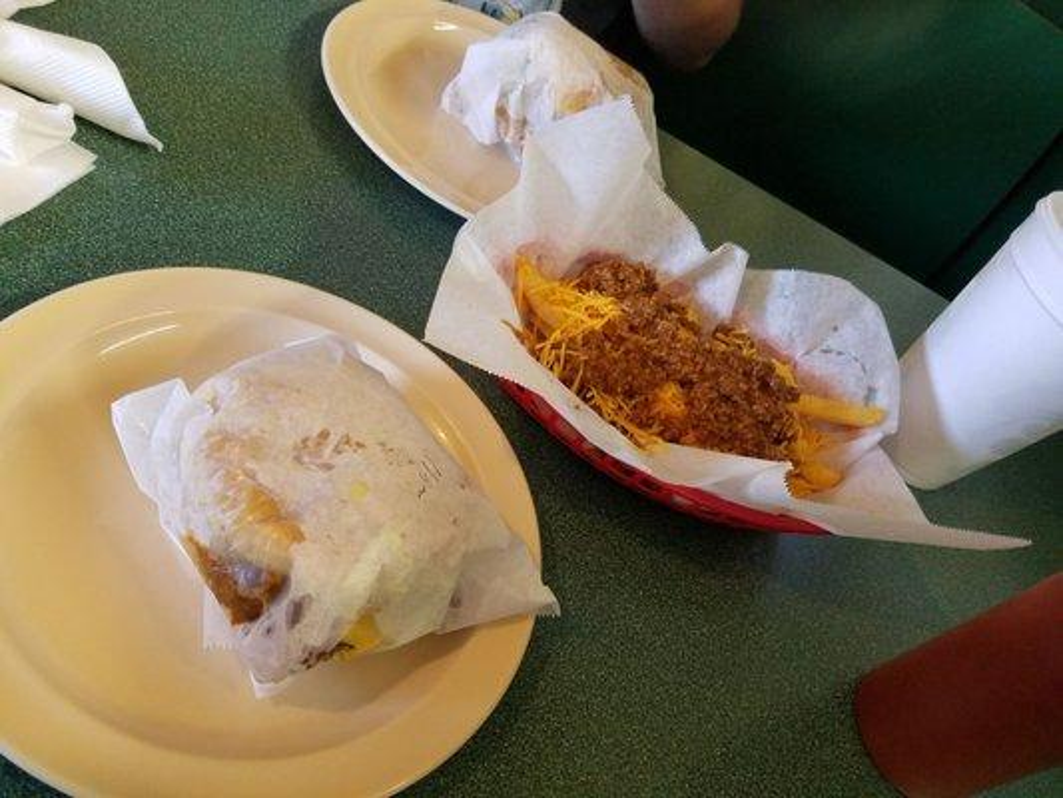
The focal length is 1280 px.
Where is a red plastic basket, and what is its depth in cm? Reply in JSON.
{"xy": [651, 483], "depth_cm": 60.2}
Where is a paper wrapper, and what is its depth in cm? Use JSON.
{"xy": [766, 304], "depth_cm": 70.6}
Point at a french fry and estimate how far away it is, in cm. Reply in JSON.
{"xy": [838, 411], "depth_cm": 66.6}
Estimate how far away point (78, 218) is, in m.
0.606
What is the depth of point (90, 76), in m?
0.632
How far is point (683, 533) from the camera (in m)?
0.626
